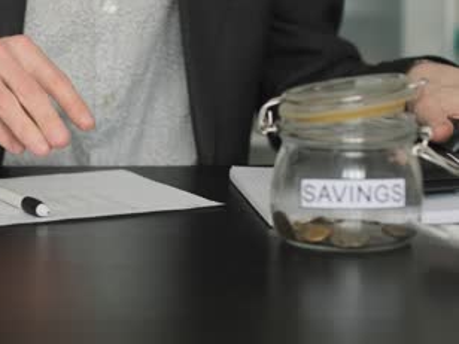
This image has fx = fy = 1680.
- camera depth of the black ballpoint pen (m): 1.41
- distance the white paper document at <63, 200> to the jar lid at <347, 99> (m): 0.33
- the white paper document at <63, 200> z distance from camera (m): 1.44
